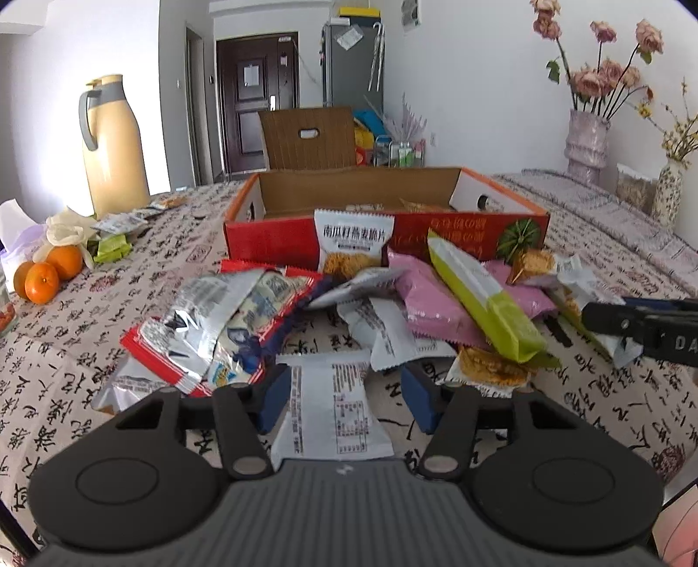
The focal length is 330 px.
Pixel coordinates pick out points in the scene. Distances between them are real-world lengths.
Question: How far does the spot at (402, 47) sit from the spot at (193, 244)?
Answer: 2639 millimetres

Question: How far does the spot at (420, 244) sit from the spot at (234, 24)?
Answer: 5073 millimetres

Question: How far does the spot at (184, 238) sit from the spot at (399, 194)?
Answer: 334 millimetres

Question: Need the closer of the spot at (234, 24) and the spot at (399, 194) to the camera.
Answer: the spot at (399, 194)

